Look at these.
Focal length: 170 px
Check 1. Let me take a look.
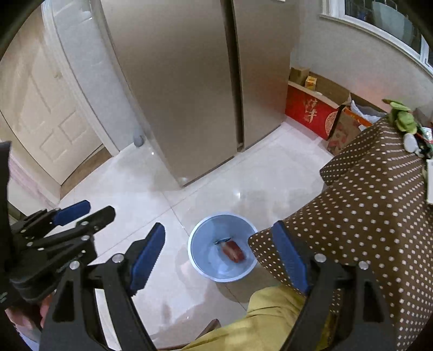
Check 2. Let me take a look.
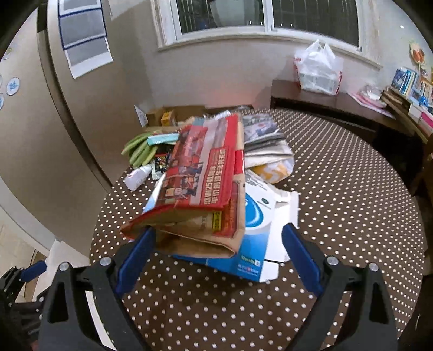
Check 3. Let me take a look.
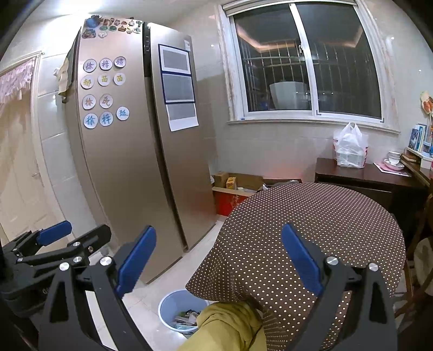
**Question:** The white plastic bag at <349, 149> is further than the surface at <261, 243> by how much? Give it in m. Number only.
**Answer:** 0.498

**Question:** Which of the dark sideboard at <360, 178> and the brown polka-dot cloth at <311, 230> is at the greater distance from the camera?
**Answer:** dark sideboard

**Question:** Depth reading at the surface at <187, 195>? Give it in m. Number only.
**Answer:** 1.216

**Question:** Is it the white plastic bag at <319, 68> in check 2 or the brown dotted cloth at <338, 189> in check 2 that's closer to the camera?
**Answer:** brown dotted cloth

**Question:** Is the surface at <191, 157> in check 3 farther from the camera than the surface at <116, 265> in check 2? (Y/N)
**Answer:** Y.

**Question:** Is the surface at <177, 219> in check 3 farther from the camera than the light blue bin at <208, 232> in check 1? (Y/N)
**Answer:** Y.

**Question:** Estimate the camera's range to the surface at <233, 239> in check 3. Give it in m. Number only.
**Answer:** 0.398

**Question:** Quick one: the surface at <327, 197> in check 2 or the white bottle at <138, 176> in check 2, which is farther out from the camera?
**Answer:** white bottle at <138, 176> in check 2

